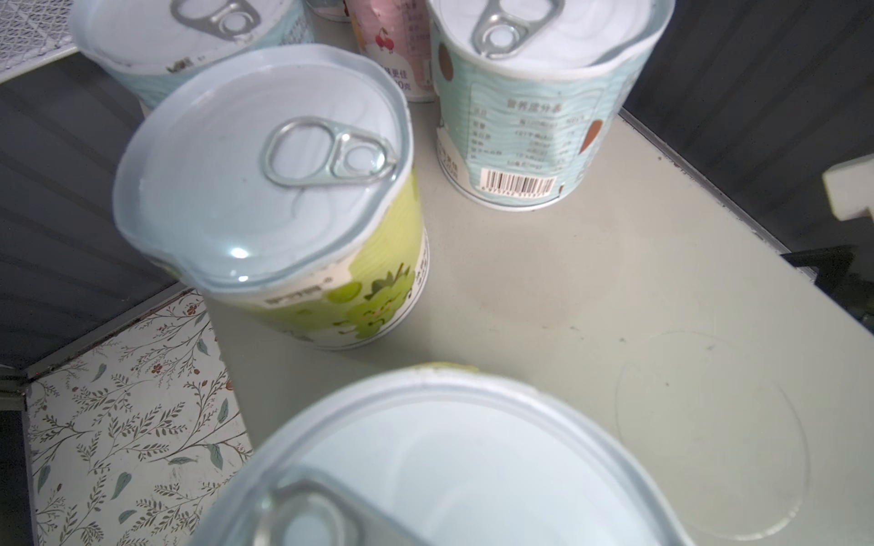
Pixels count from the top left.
The sideways correction needed to align the end effector with the green-labelled can near (265, 179) is 0.04 meters to the left.
The camera sees the green-labelled can near (265, 179) at a depth of 0.08 meters.
To bring the jaws onto the green-labelled can near (265, 179) vertically in the wrist view, the gripper should travel 0.07 meters up.
